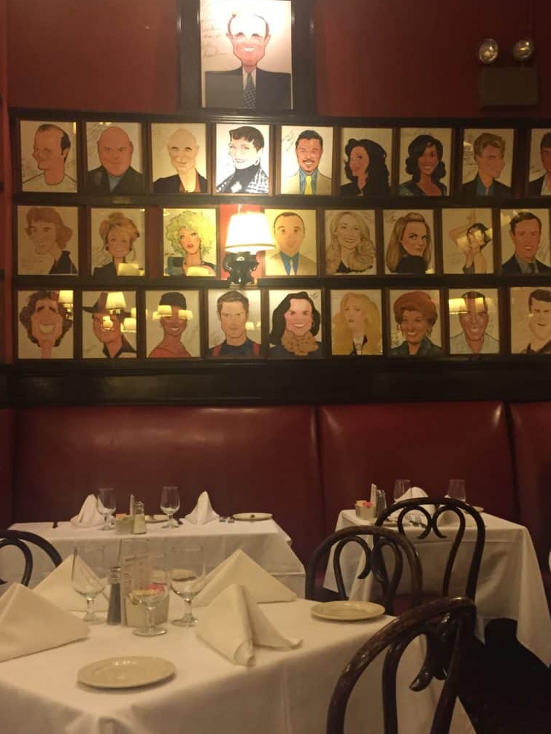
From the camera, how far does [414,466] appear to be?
5.25 m

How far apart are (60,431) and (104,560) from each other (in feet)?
9.03

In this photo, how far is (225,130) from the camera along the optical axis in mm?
5384

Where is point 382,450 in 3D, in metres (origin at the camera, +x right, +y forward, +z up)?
(0.63, 5.25, -0.49)

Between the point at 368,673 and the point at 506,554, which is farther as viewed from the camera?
the point at 506,554

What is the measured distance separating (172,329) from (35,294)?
2.67 feet

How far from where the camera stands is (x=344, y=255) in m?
5.48

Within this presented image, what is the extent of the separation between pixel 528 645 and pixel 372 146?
308 centimetres

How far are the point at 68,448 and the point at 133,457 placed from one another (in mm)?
367

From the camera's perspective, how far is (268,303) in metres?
5.39

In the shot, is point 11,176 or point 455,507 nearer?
point 455,507

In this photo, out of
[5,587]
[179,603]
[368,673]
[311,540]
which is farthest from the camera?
[311,540]

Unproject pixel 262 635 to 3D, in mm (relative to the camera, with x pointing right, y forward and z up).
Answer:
(-29, 1968, -588)

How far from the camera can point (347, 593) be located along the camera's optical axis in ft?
13.4

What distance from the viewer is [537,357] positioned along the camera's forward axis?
555cm

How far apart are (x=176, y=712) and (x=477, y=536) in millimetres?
2197

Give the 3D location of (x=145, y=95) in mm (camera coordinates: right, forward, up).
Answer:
(-775, 5368, 1625)

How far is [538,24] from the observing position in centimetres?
569

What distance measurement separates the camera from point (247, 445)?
5.17 m

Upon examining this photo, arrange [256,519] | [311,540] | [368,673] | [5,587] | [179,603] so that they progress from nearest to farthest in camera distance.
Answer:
[368,673], [179,603], [5,587], [256,519], [311,540]

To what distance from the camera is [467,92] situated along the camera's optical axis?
18.5 feet

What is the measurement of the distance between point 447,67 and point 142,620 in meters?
4.46

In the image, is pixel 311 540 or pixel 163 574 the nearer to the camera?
pixel 163 574
